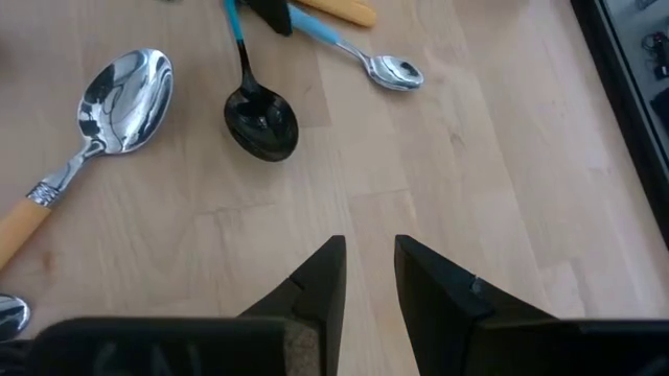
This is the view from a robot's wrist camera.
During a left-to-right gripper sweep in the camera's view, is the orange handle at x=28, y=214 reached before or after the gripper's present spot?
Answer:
before
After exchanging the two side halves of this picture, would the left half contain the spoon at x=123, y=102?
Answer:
no
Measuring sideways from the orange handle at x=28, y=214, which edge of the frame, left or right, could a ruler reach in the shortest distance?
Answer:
left
